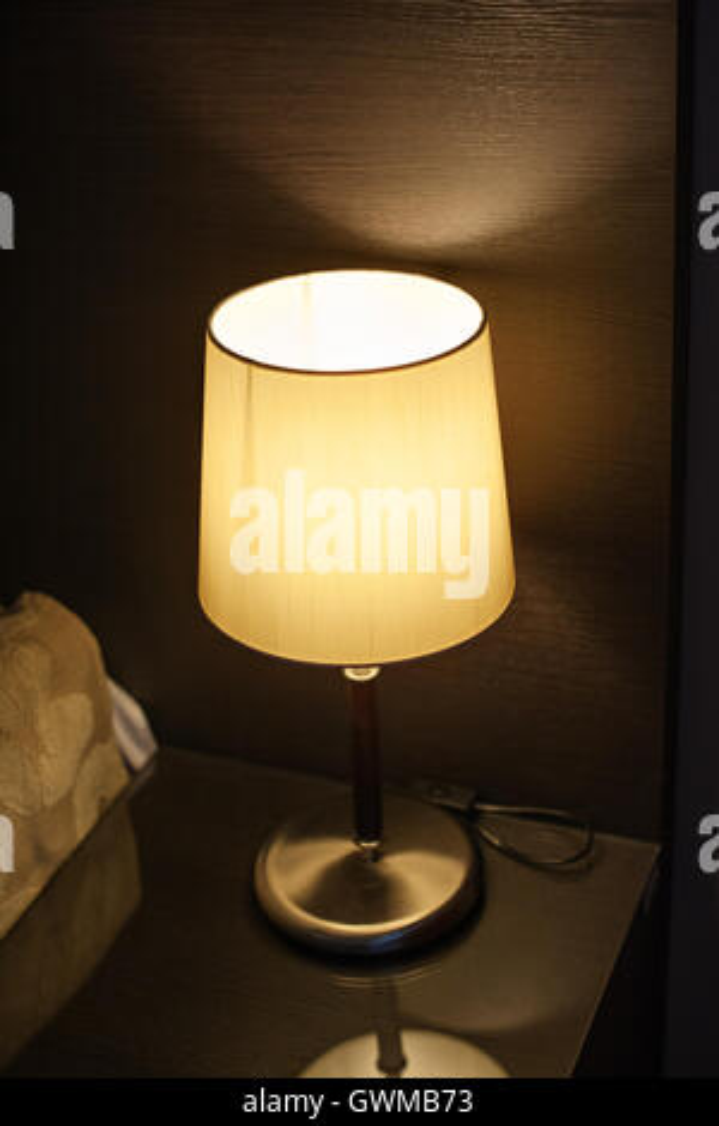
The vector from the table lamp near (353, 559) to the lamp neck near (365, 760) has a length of 0.21 meters.
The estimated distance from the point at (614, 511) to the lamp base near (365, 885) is 0.32 meters.
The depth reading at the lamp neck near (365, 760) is 1.44 meters.
